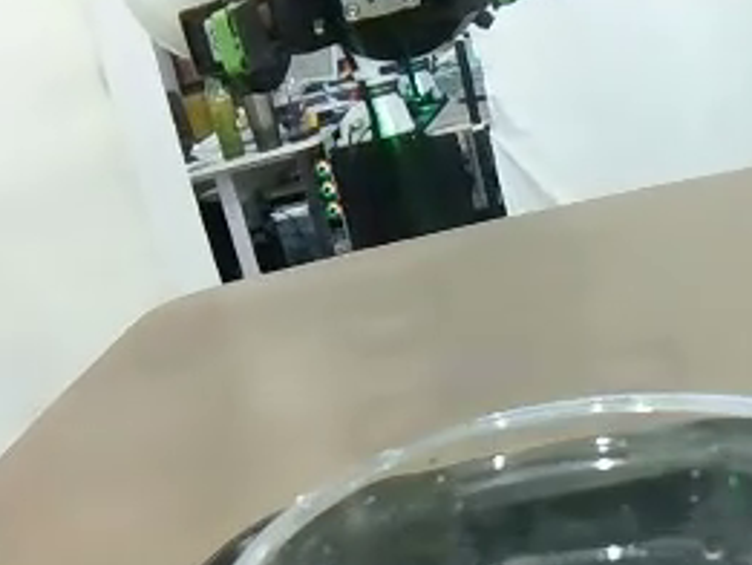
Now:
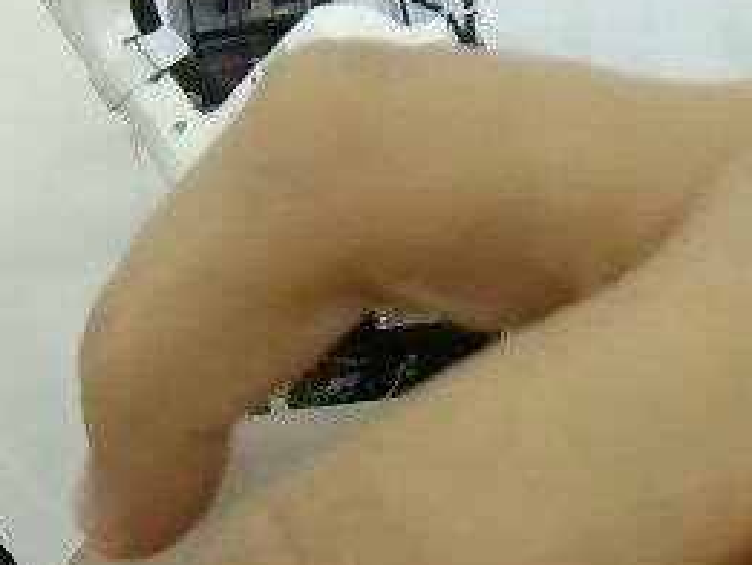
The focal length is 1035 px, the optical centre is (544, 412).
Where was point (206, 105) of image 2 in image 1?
out of view
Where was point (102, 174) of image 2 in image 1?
[73, 117]
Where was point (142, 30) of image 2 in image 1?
out of view
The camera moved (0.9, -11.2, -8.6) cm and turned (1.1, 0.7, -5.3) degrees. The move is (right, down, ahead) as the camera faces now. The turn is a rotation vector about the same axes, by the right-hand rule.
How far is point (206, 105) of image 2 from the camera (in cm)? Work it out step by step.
Same point in image 1: out of view, so can't triangulate
Depth ≈ 60.7 cm
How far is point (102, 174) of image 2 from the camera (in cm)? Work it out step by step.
Same point in image 1: (73, 117)
Lens distortion: too large to triangulate
Depth ≈ 152.8 cm
